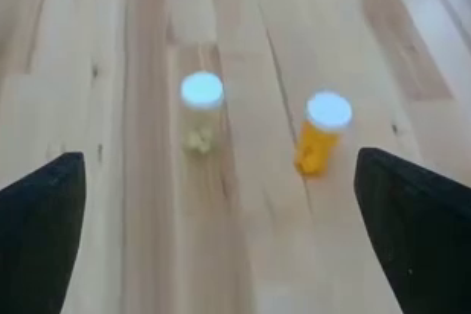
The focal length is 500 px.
The real width of the white round cap at (330,110) is roughly three centimetres.
